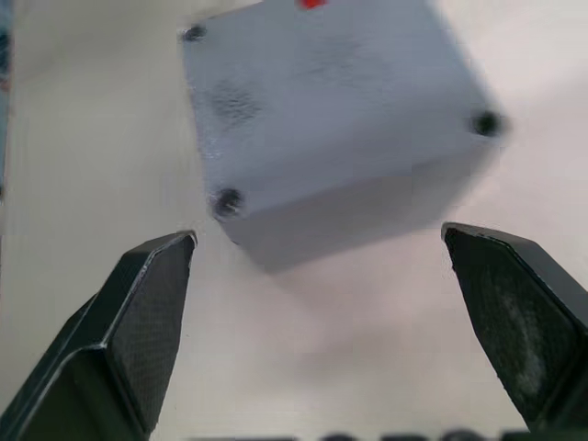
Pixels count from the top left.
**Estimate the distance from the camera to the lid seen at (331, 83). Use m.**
0.111

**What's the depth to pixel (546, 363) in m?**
0.063

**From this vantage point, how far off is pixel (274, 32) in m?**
0.121

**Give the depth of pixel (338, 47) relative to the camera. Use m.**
0.115

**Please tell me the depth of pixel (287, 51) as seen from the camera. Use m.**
0.118

